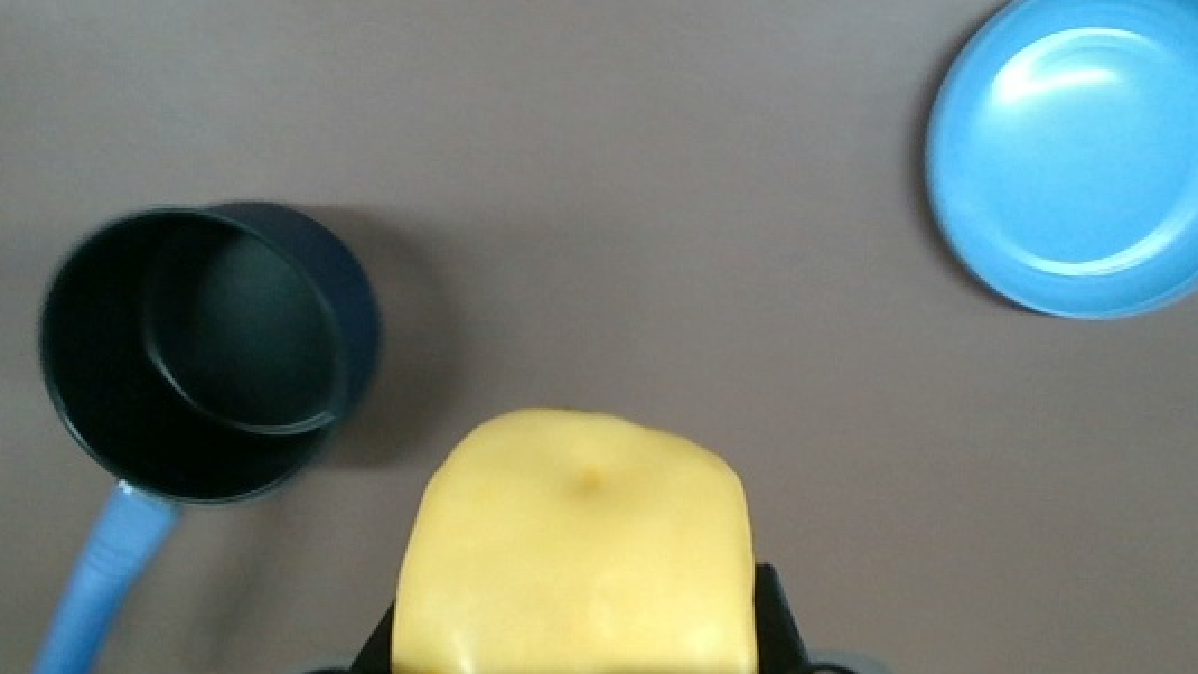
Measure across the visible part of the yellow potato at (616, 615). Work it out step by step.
True size ≈ 5.0 cm
Opposite edges: (392, 615), (755, 615)
Size in the image = 755 - 392 = 363 px
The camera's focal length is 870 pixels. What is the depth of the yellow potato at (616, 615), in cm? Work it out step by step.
Depth = focal length × true size / size in the image = 870 × 5.0 / 363 = 12.0 cm
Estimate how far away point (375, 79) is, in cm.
51.8
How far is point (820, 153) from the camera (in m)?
0.518
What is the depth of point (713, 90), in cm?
51.3
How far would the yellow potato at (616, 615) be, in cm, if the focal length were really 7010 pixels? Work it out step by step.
Depth = focal length × true size / size in the image = 7010 × 5.0 / 363 = 96.6 cm
